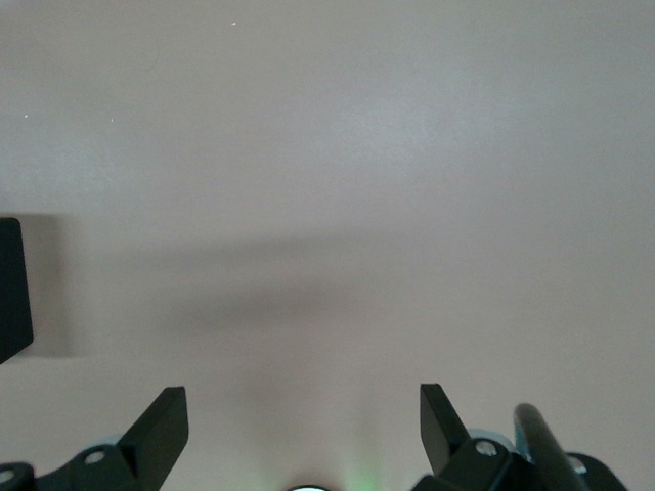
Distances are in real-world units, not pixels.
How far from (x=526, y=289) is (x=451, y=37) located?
1.317ft

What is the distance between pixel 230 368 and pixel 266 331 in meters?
0.093

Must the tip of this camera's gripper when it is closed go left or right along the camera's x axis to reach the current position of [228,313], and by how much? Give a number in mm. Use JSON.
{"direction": "left", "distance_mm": 158}

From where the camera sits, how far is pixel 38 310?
0.671 meters

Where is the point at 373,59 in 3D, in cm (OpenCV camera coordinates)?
(6.3, -27.5, 57.8)

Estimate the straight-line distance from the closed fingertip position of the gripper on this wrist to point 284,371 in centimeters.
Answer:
53.5

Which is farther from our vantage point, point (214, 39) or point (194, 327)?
point (194, 327)

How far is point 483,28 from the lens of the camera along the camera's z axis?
0.564 meters

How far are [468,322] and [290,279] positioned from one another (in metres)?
0.298

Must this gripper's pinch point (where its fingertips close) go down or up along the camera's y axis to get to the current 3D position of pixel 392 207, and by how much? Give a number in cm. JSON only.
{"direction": "up", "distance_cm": 12.2}

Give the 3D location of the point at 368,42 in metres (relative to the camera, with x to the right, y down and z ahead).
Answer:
(0.057, -0.299, 0.574)

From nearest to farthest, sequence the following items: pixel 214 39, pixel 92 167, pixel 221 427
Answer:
1. pixel 214 39
2. pixel 92 167
3. pixel 221 427

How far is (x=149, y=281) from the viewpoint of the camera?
0.654 m

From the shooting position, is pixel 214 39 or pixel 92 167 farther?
pixel 92 167

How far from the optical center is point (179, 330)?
26.26 inches

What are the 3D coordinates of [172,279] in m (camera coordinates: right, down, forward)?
(-0.260, 0.054, 0.652)

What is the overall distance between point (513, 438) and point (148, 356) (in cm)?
64.3

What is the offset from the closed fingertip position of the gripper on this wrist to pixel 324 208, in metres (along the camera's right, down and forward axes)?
(0.003, -0.121, 0.456)

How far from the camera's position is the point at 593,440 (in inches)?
26.36

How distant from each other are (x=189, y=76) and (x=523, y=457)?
2.084 ft

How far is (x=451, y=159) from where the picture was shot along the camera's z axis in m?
0.599

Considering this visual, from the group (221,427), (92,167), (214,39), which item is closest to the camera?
(214,39)

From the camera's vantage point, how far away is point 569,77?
1.871 feet

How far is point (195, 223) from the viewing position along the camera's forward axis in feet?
2.078

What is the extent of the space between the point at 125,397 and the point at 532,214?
750mm

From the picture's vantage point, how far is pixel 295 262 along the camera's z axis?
63.8 centimetres
